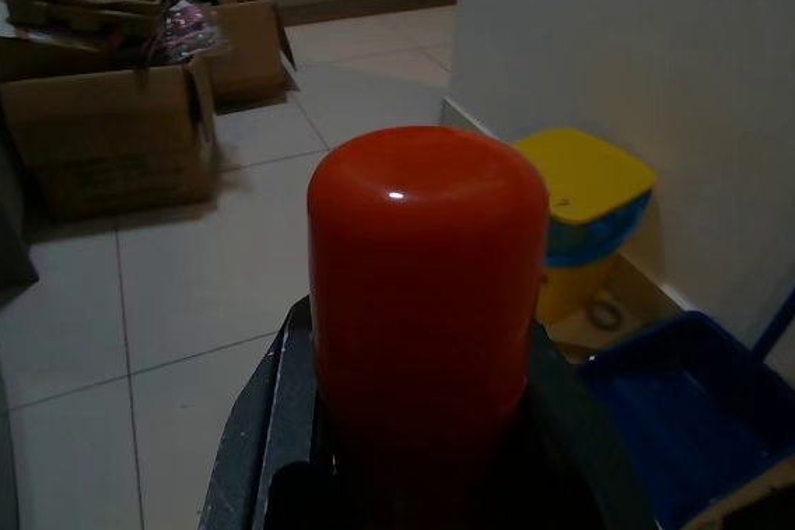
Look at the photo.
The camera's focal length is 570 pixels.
In the real world, how wide is the red-capped container? Don't use digits.

one inch

So how far away from us is the red-capped container in this picture? Don't use digits.

two inches

How far away does the yellow bin sit from the point where this was shot? Don't use digits.

thirty-five inches

